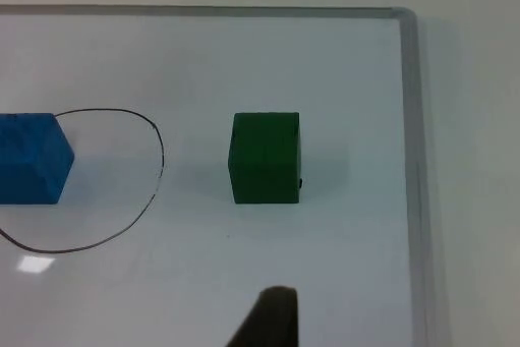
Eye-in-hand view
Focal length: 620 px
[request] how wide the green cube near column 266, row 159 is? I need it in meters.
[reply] 0.051m
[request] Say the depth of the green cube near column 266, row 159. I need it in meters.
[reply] 0.438m
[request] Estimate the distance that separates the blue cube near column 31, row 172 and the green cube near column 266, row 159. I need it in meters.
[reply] 0.167m
